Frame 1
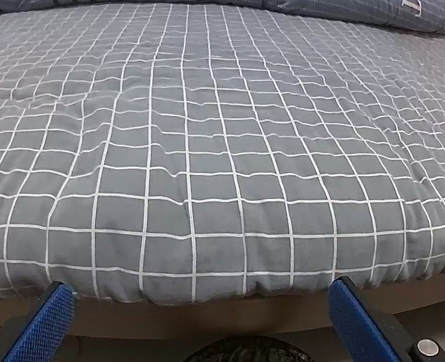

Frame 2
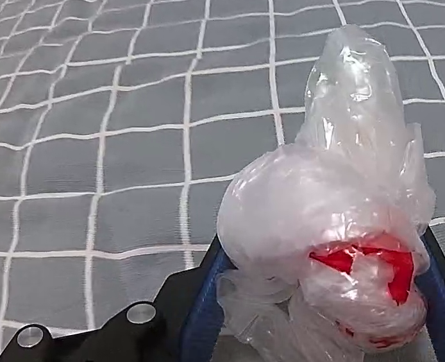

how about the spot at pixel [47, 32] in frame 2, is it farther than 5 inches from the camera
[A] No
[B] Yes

B

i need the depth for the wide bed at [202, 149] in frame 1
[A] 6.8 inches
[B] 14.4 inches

B

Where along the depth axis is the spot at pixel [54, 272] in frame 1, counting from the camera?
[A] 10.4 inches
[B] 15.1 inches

A

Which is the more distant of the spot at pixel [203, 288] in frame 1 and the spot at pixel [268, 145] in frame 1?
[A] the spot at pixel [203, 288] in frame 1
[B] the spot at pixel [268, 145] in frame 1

B

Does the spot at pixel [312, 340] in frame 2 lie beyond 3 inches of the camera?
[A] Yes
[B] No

A

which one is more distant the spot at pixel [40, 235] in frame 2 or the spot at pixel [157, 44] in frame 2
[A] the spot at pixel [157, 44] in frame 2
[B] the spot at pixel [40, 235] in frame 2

A

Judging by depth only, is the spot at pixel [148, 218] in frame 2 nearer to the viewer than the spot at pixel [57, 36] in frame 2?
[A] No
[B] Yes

B

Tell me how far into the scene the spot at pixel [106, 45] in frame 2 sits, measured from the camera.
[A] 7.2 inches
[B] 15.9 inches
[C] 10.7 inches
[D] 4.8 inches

C

